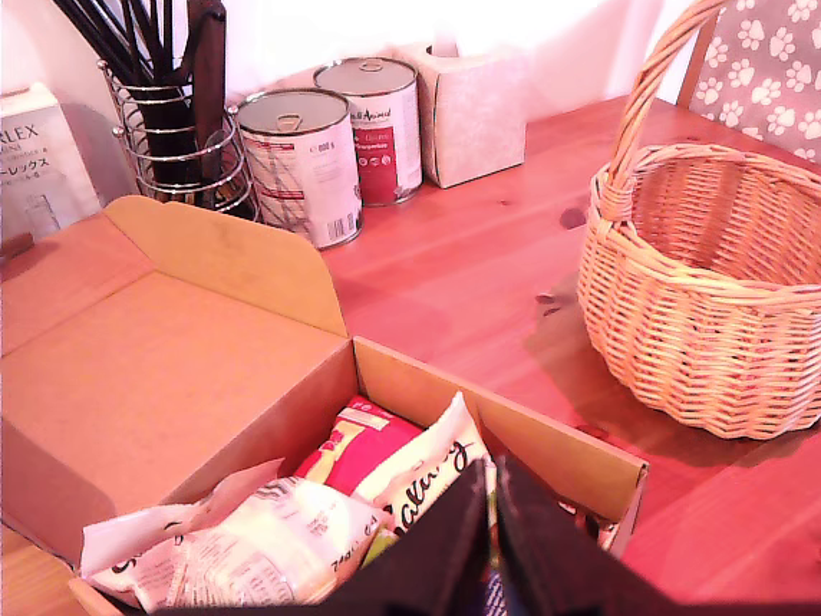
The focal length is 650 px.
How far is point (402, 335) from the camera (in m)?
0.514
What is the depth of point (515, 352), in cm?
49.8
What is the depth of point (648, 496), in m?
0.397
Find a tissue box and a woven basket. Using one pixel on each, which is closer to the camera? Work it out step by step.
Tissue box: pixel (470, 98), depth ≈ 65.6 cm
Woven basket: pixel (735, 332), depth ≈ 36.2 cm
Comparison: 36.2 < 65.6
Closer to the camera: woven basket
